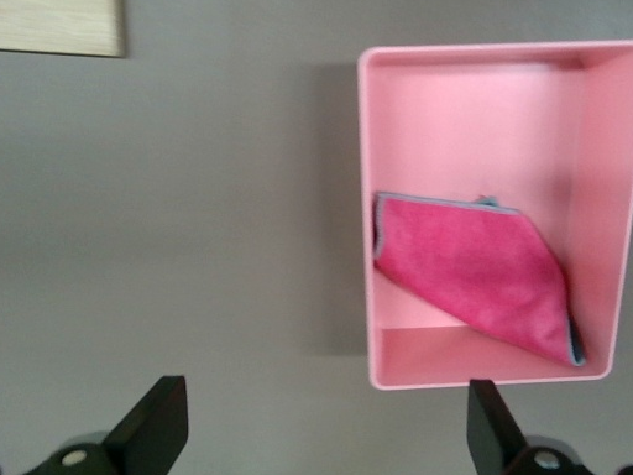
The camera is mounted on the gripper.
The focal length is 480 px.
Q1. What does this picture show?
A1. A bright pink cloth with grey-blue edging lies in a light pink bin on a grey surface, with two black gripper fingers at the bottom of the view.

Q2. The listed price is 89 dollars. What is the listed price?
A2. 89 dollars

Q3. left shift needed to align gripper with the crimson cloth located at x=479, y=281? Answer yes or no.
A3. No

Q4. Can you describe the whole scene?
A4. A light pink rectangular bin sits on the right side of a plain grey surface, with a folded pink cloth inside it. Two black gripper fingers reach in from the bottom edge, and the corner of a pale, wood-like object shows at the top left.

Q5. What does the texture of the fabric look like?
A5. Soft and fuzzy, like towelling

